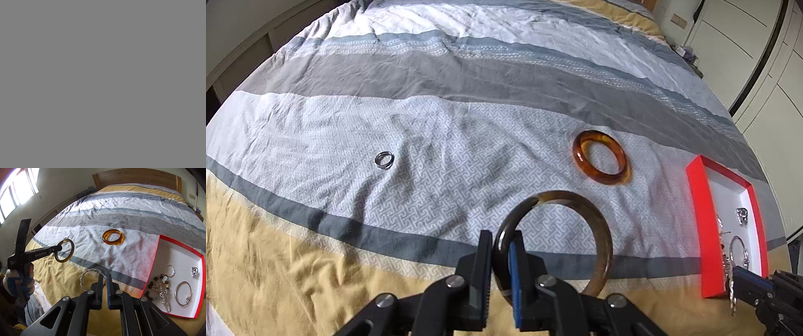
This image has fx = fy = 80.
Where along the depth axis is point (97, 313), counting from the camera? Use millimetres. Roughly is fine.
approx. 154 mm

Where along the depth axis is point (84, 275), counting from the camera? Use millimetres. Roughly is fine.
approx. 227 mm

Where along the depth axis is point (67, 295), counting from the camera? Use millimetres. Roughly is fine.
approx. 195 mm

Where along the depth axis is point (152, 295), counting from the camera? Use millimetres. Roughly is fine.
approx. 149 mm

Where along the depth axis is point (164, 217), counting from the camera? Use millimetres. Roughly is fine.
approx. 315 mm

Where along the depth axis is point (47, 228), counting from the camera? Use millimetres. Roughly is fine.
approx. 576 mm

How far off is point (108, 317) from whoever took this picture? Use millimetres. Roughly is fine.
approx. 144 mm

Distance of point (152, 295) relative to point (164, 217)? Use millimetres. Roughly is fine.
approx. 418 mm

